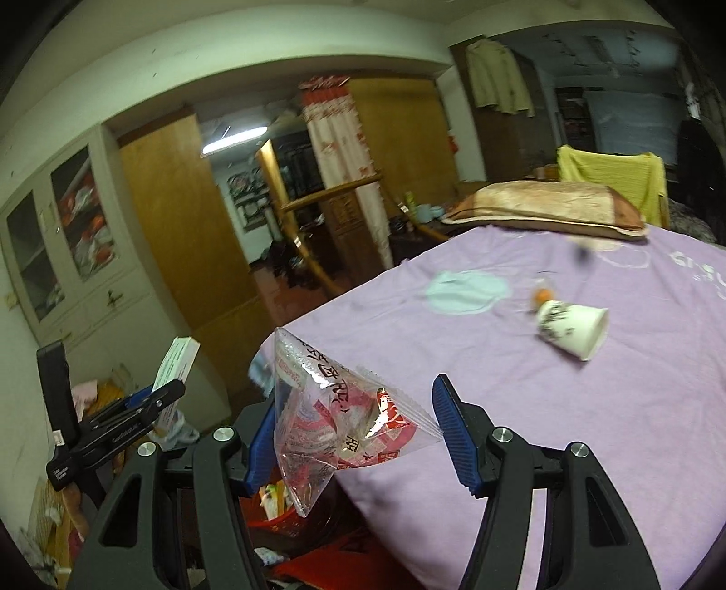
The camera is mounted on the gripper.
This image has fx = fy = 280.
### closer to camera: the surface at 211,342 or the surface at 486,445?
the surface at 486,445

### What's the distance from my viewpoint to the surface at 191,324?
approximately 1.55m

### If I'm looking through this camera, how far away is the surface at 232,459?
approximately 0.07m

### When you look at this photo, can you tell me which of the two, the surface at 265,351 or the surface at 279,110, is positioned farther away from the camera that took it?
the surface at 279,110

